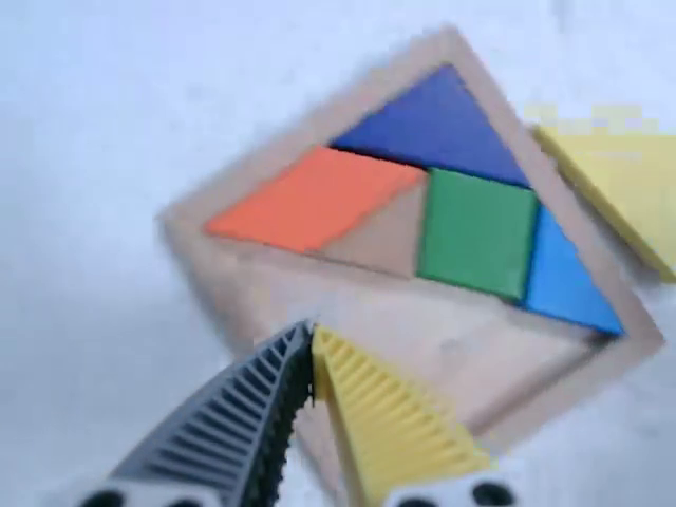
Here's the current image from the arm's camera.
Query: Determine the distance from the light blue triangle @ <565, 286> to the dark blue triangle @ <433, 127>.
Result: 0.067 m
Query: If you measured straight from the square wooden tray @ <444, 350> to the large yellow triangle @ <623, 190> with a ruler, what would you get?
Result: 0.080 m
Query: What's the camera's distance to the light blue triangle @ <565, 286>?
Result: 0.155 m
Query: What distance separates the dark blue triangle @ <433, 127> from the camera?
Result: 0.155 m
